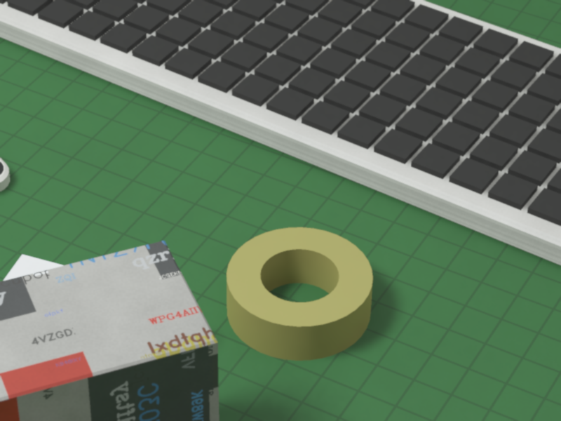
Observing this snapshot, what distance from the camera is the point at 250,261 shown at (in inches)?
28.16

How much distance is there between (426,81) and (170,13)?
13.4 cm

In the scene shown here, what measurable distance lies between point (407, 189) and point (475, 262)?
0.047m

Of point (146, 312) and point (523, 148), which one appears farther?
point (523, 148)

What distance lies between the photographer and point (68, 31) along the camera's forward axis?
0.848 meters

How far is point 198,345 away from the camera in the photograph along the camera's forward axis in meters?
0.582

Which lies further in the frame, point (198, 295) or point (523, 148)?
point (523, 148)

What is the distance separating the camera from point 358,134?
0.784 metres

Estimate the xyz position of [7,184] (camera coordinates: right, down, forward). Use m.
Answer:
(-0.121, -0.012, 0.777)

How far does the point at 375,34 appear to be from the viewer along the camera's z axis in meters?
0.844

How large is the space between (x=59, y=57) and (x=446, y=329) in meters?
0.252

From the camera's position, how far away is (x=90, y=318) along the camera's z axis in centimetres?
59.0

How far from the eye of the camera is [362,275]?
0.710 meters

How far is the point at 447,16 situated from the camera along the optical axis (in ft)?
2.813

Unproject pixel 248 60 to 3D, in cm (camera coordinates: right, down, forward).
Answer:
(-1.5, -7.1, 82.6)

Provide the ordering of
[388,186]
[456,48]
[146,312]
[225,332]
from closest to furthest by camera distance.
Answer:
1. [146,312]
2. [225,332]
3. [388,186]
4. [456,48]

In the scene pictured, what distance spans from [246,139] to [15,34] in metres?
0.136

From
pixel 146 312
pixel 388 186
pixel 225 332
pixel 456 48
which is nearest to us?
pixel 146 312

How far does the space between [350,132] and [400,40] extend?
0.254 ft

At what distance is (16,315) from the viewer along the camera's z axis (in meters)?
0.591

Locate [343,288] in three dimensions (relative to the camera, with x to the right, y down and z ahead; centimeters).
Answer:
(2.6, 3.1, 70.4)

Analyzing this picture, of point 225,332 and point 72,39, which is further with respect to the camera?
point 72,39

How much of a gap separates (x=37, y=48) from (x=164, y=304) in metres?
0.291
